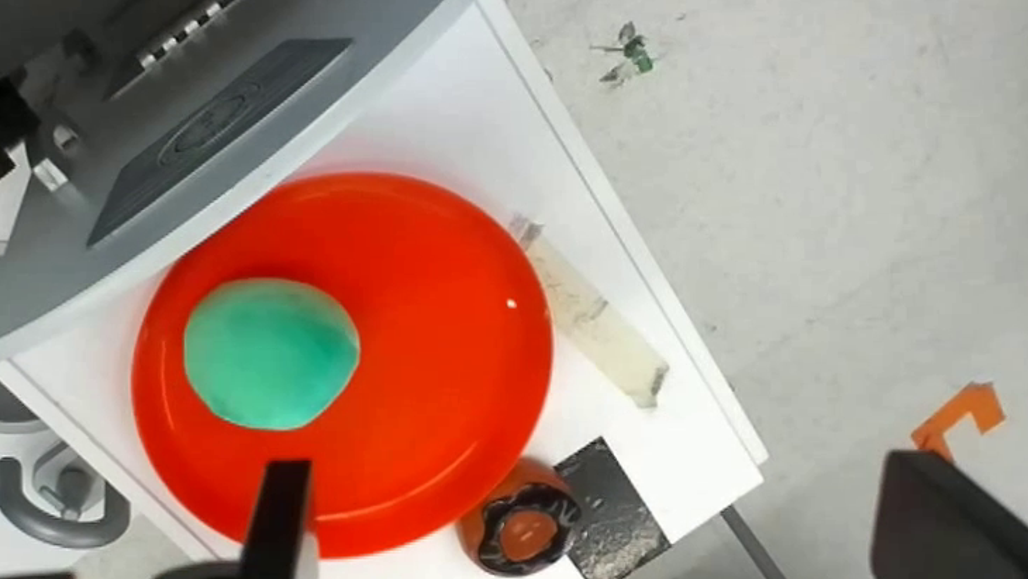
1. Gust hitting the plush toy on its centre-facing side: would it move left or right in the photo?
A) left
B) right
A
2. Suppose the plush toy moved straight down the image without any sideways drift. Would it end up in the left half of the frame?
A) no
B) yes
B
